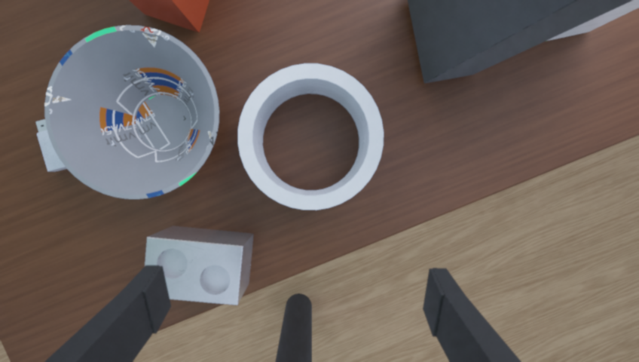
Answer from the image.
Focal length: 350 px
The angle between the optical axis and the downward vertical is 3 degrees.
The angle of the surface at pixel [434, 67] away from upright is 11 degrees.
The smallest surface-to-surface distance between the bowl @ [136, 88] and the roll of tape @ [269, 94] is 1.3 cm.
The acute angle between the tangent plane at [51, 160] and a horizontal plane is 0 degrees.
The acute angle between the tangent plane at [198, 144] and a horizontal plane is 56 degrees.
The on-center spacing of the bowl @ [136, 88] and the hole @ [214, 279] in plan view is 12.0 cm.
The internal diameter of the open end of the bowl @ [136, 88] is 10.4 cm.
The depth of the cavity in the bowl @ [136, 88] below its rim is 4.6 cm.
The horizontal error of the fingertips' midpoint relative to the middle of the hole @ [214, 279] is 6.4 cm.
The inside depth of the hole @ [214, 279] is 0.6 cm.
